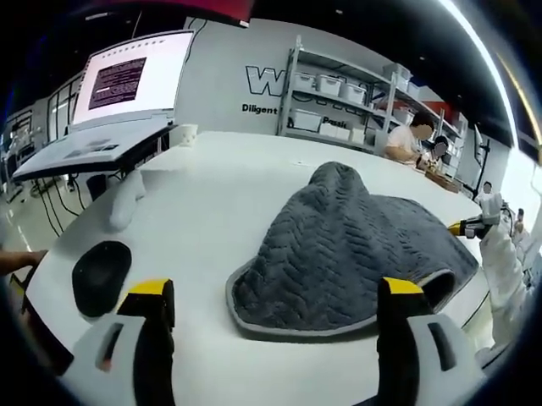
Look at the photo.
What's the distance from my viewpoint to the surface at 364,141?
Approximately 101.4 in.
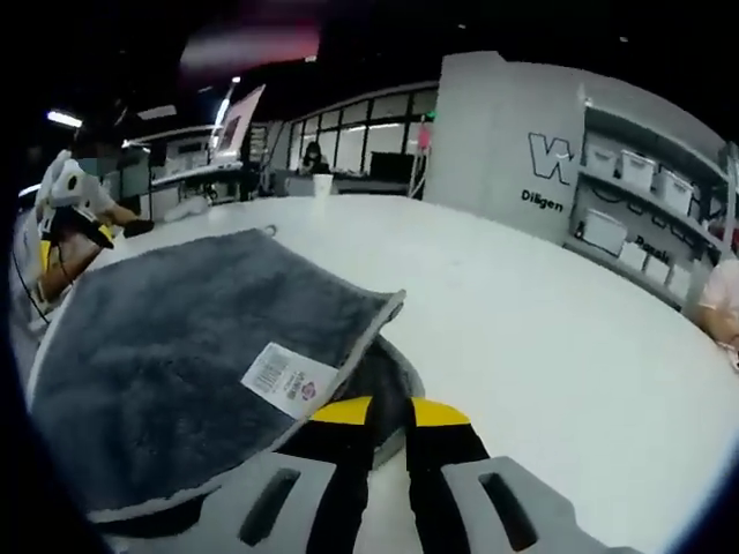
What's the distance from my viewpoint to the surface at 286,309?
Approximately 6.8 in.
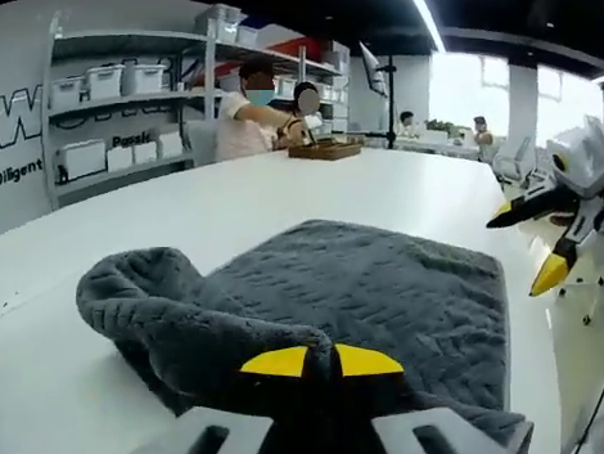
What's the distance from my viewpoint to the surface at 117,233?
Approximately 17.6 in.
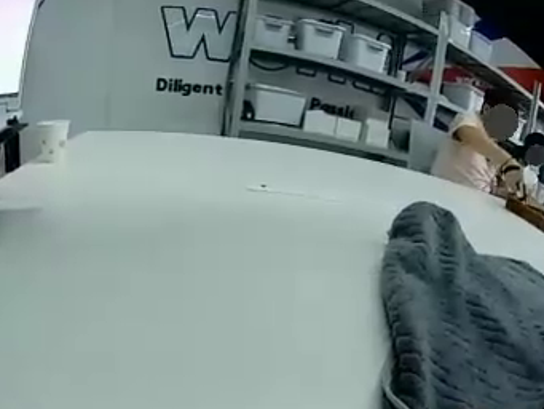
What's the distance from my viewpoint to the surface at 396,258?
Approximately 14.3 in.
